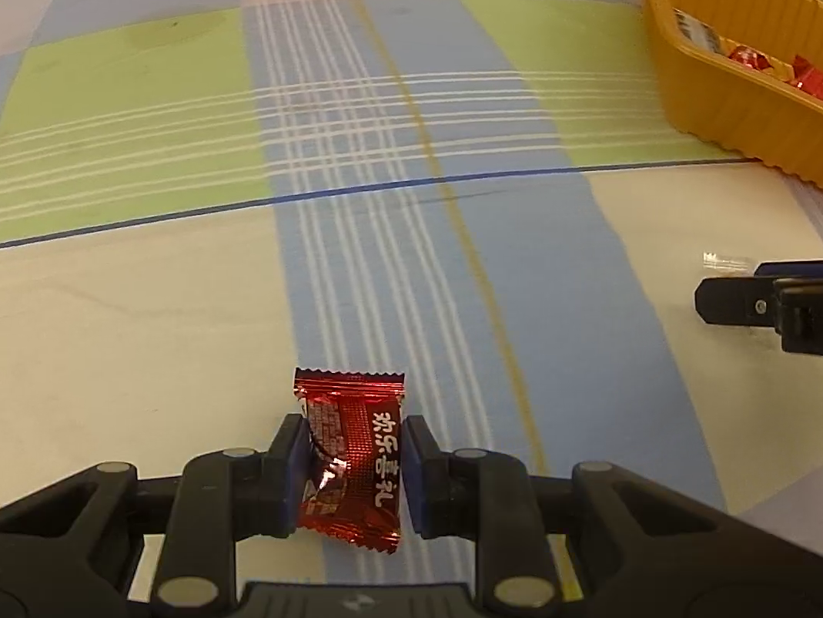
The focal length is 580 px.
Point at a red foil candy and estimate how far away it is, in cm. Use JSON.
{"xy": [349, 456], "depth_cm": 15.3}
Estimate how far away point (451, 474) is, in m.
0.103
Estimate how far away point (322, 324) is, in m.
0.213
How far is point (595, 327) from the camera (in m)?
0.215
